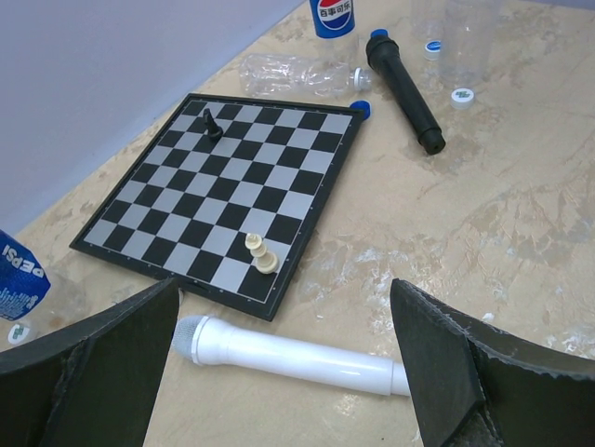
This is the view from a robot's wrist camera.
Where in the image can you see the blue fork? No blue fork in view
Give me the range from the camera to the white microphone at (297, 356). Roughly is fine. About 13 inches
From this vantage point, how far off is point (221, 301)? Roughly is fine. About 15 inches
